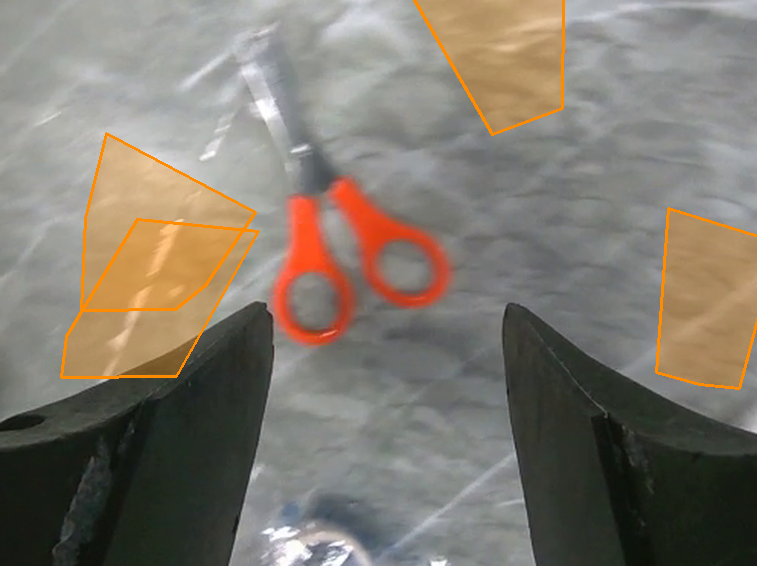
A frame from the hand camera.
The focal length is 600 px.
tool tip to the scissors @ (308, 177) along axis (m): 0.044
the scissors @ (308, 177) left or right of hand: left
